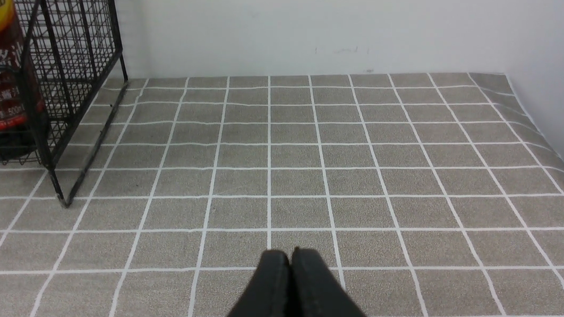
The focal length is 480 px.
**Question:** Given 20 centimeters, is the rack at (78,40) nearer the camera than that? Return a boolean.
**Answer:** False

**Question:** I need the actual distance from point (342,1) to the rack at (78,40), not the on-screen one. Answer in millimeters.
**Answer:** 277

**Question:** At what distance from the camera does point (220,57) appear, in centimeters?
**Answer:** 56.7

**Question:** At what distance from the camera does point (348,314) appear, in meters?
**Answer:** 0.085

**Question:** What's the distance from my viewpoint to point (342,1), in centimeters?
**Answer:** 53.0

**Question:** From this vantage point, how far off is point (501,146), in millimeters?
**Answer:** 456

